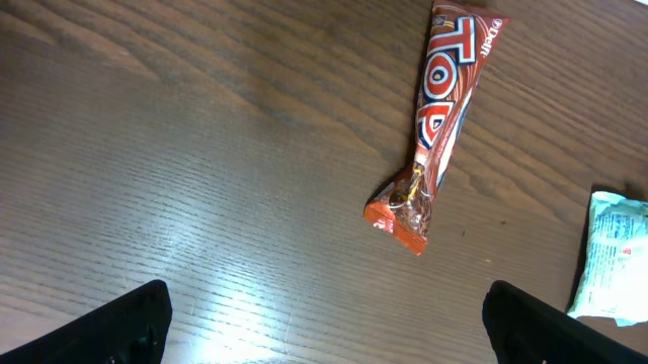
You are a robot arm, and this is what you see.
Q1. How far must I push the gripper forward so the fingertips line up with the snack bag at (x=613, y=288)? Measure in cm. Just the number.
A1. 15

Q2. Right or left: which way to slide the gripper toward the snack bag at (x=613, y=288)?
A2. right

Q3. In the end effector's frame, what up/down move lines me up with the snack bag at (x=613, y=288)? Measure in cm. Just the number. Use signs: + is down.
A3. 14

